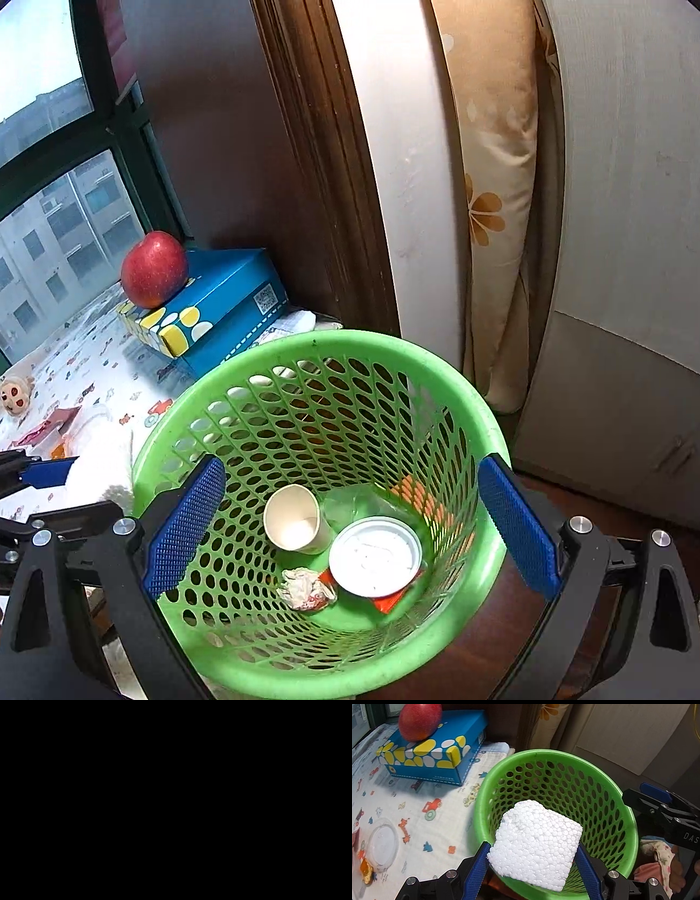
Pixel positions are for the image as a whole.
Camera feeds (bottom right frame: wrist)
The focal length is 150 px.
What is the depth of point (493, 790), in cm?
22.2
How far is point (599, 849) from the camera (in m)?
0.285
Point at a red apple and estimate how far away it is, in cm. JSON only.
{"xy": [419, 716], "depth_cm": 14.8}
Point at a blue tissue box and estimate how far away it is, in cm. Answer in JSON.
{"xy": [434, 753], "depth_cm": 17.8}
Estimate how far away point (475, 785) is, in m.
0.257
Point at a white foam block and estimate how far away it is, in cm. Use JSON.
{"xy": [537, 840], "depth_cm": 10.7}
